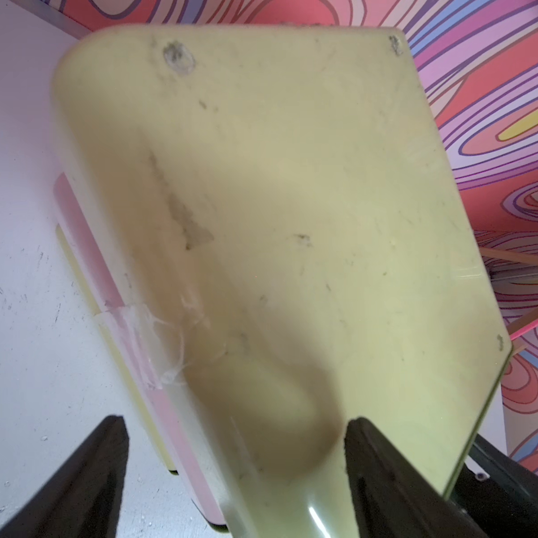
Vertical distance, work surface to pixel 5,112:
0 mm
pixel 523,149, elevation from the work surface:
182 mm
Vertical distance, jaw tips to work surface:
217 mm
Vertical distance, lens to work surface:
306 mm
